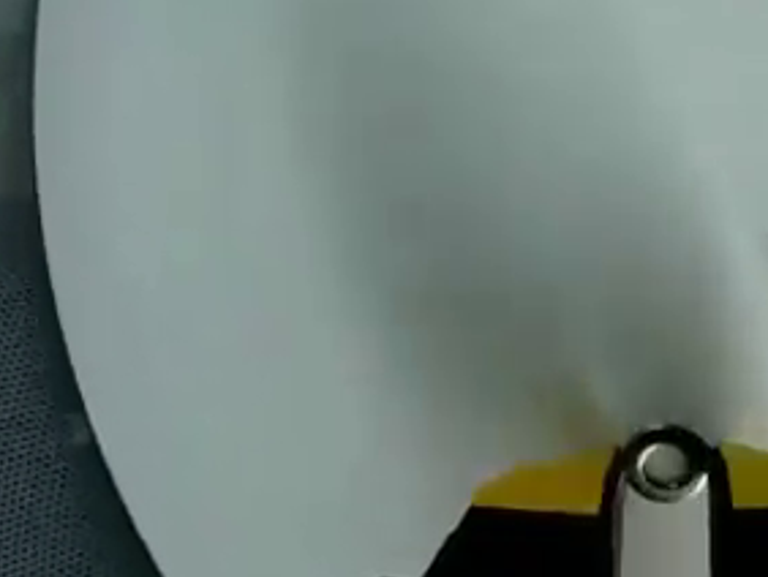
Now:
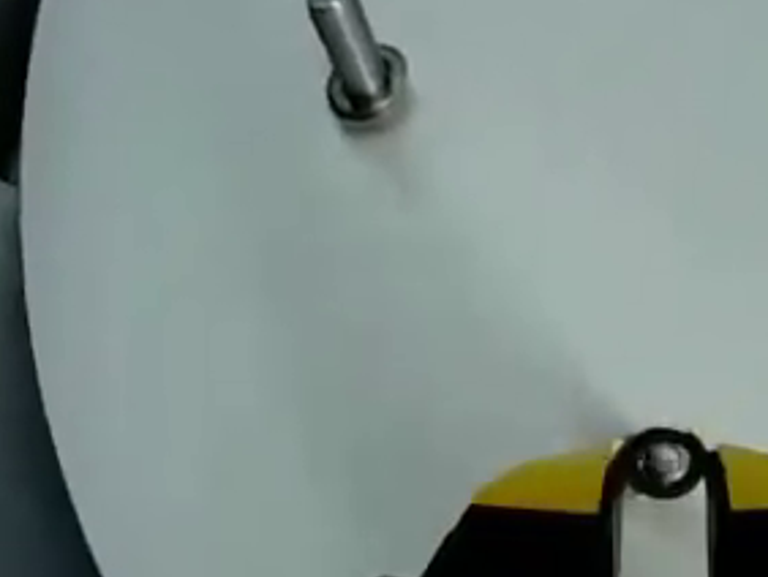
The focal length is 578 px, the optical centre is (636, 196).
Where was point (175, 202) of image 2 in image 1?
out of view
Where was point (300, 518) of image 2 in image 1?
[355, 389]
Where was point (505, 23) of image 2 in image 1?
out of view
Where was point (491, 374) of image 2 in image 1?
[682, 216]
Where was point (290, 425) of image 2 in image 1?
[355, 253]
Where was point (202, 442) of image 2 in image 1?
[227, 263]
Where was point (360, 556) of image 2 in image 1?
[436, 454]
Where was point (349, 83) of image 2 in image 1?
out of view
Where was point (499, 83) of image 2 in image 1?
out of view
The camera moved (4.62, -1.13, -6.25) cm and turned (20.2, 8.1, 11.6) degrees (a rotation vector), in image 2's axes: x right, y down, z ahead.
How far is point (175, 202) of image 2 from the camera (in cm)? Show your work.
Match in image 1: out of view, so can't triangulate
Depth by eye ≈ 19.6 cm
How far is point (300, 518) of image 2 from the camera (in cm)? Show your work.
Match in image 1: (355, 389)
Lens distortion: too large to triangulate
Depth by eye ≈ 14.9 cm
